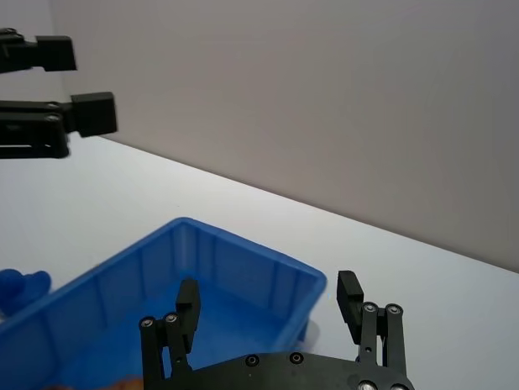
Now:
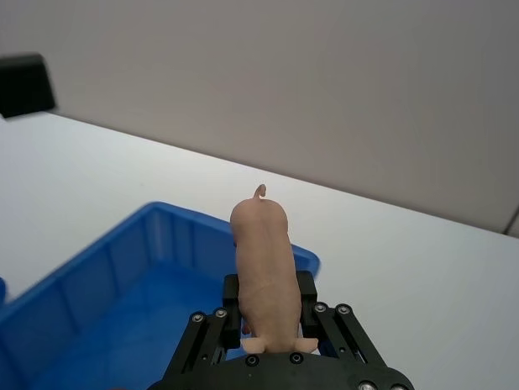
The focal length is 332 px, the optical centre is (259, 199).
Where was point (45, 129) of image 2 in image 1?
[92, 149]
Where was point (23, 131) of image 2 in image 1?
[73, 149]
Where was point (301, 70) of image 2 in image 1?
[324, 107]
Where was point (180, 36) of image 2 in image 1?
[218, 73]
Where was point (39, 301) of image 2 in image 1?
[80, 292]
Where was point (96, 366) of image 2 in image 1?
[120, 357]
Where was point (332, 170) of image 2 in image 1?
[350, 200]
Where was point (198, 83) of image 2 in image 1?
[231, 114]
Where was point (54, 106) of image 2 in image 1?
[115, 130]
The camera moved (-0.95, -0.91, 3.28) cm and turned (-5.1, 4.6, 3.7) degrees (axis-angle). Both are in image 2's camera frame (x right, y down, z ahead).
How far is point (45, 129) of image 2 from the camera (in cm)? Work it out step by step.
Match in image 1: (92, 149)
Lens distortion: small
With the camera's turn undone = (92, 149) rotated by (5.1, -4.6, -3.7) degrees = (50, 128)
Shift in x = 50 - 45 = 5 px, too small to triangulate
Depth by eye: about 61.4 cm
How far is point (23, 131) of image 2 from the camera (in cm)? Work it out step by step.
Match in image 1: (73, 149)
Lens distortion: small
With the camera's turn undone = (73, 149) rotated by (5.1, -4.6, -3.7) degrees = (29, 129)
Shift in x = 29 - 23 = 6 px, too small to triangulate
Depth by eye: about 59.8 cm
